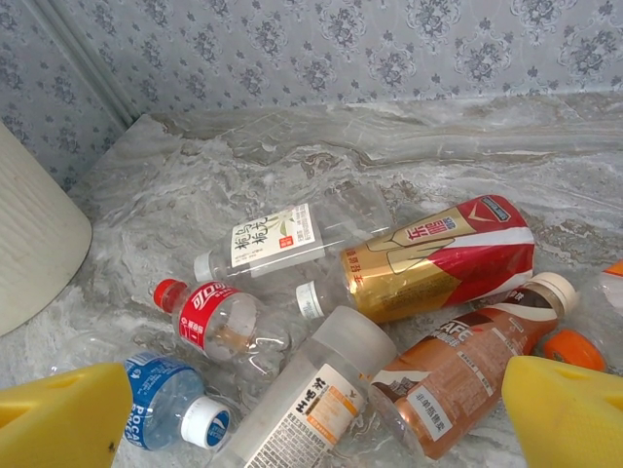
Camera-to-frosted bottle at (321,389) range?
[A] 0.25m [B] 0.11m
A

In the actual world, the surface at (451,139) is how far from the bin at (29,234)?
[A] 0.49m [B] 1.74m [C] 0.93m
A

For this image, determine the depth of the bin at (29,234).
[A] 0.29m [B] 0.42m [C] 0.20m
B

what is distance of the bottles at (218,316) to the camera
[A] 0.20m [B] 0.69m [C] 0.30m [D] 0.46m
C

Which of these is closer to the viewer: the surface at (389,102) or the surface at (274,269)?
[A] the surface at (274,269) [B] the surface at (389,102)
A

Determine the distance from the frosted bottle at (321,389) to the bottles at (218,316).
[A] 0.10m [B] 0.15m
A

